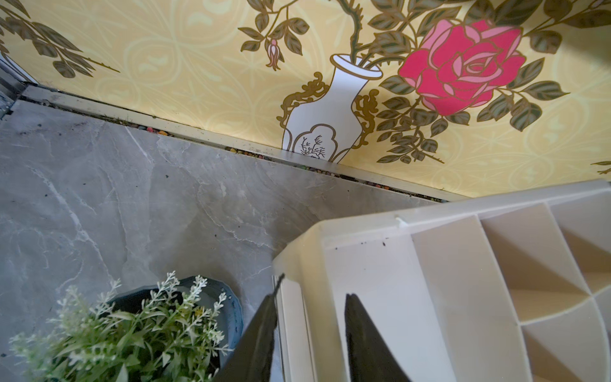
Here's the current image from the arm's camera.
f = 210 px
Could you work out how far sideways the hand has to go to line up with the organizer at column 480, row 280? Report lengths in centimeters. Roughly 8.6cm right.
Could you estimate how far the organizer at column 480, row 280 is from the camera? Report lengths in centimeters. I'd estimate 10.6cm.
